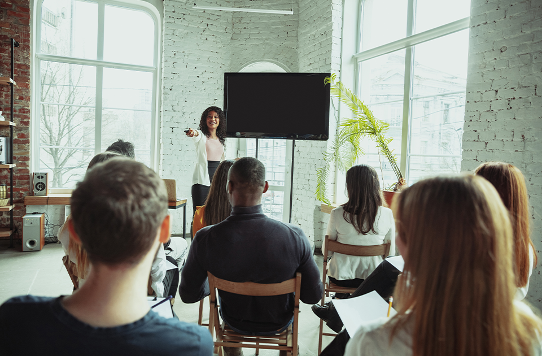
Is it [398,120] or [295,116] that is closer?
[295,116]

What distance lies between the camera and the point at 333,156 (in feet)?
13.5

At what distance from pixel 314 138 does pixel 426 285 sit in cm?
268

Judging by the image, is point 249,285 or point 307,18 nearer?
point 249,285

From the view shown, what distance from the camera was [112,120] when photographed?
5203mm

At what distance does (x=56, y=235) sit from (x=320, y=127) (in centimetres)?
400

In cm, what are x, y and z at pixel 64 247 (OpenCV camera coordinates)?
(-101, 34, 170)

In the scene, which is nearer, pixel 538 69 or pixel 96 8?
pixel 538 69

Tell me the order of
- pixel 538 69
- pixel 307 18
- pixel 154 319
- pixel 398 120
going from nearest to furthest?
pixel 154 319, pixel 538 69, pixel 398 120, pixel 307 18

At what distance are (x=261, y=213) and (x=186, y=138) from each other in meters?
3.82

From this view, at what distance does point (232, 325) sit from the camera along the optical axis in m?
1.71

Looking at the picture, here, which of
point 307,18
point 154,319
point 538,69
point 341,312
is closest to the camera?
point 154,319

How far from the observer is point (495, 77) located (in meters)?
2.63

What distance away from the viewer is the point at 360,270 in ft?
7.70

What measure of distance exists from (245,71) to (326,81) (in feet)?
8.54

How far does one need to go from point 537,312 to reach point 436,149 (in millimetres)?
1779

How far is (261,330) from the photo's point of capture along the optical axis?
1.68m

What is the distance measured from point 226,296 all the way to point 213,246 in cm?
28

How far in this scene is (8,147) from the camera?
14.2ft

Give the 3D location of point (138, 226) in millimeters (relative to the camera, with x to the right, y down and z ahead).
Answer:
(-254, 92, 667)

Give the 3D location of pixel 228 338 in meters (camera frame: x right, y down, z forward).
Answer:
(-0.21, 0.77, 1.69)

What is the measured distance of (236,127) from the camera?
3455 mm

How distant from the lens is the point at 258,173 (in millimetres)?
1721
